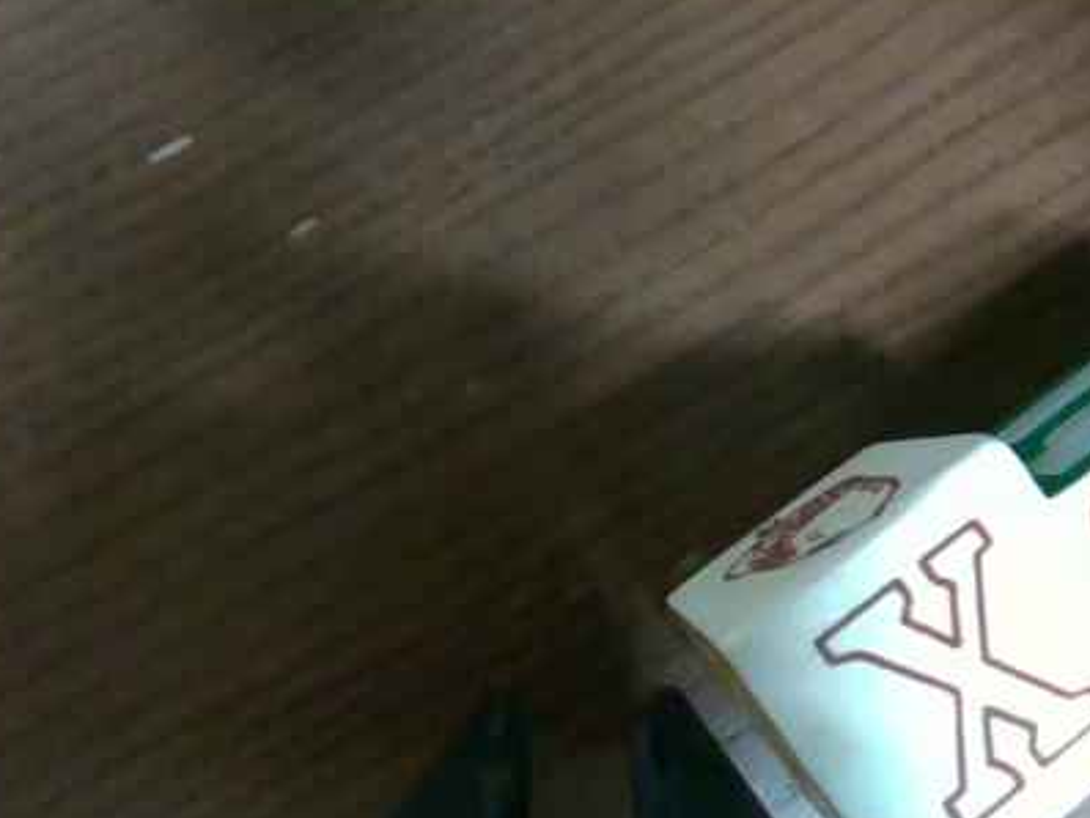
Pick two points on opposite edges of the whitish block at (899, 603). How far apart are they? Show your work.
Real size ≈ 3.5 cm
Edges: (810, 491), (1065, 811)
Size in the image = √((1065 - 810)² + (811 - 491)²) = 409 px
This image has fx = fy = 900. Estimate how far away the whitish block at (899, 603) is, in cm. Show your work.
Depth = focal length × real size / size in the image = 900 × 3.5 / 409 = 7.7 cm
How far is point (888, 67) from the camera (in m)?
0.109
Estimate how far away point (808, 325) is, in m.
0.106
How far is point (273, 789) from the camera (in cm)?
9.8
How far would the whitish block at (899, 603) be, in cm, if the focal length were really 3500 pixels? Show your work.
Depth = focal length × real size / size in the image = 3500 × 3.5 / 409 = 30.0 cm
